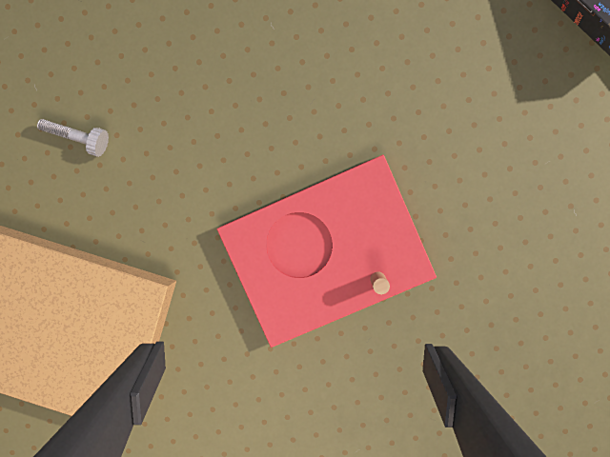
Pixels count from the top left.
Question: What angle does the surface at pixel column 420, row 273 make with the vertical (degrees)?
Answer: 90

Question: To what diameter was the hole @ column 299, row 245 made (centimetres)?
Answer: 5

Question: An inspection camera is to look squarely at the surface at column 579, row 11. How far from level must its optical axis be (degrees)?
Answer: 0

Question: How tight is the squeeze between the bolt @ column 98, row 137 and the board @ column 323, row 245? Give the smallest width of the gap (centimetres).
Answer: 10

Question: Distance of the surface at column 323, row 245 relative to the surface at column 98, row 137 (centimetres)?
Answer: 17

